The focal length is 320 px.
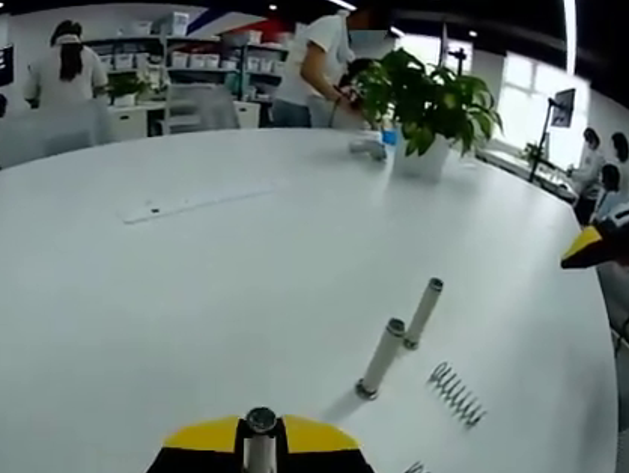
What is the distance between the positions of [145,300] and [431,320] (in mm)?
251

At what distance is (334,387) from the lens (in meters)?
0.19

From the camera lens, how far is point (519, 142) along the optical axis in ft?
13.51

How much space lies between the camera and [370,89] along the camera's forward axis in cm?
74.6

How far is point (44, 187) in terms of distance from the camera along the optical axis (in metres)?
0.44

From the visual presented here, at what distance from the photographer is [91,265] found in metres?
0.26

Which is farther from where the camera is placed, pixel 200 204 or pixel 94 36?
pixel 94 36

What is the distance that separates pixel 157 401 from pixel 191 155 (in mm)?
629

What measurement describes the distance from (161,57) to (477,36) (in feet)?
16.97

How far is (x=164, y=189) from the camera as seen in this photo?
468 millimetres

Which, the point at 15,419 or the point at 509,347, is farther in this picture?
the point at 509,347

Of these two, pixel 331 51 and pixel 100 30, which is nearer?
pixel 331 51

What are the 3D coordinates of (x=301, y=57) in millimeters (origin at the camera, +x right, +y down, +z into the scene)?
(-31, -851, 1351)

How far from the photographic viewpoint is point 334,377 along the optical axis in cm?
19.8

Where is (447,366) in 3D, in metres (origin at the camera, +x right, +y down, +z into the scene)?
(0.108, 0.097, 0.220)

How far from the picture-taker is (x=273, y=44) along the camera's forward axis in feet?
15.55

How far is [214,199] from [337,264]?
220mm

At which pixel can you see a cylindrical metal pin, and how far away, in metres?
(261, 445), 0.103 metres
